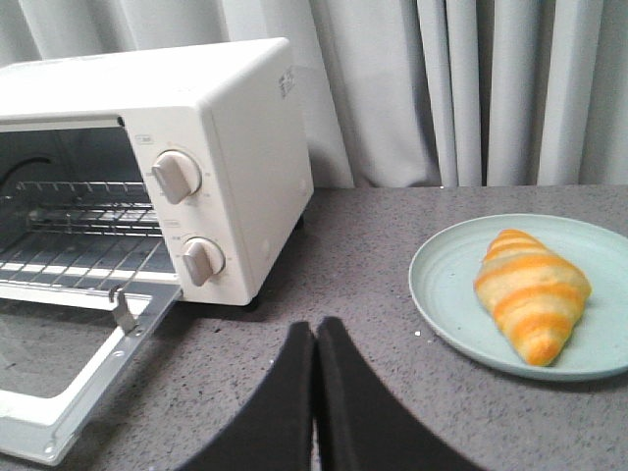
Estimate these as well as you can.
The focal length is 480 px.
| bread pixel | (530, 293) |
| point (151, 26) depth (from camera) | 59.3 centimeters |
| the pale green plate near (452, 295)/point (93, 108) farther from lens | the pale green plate near (452, 295) |
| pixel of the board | not in view |
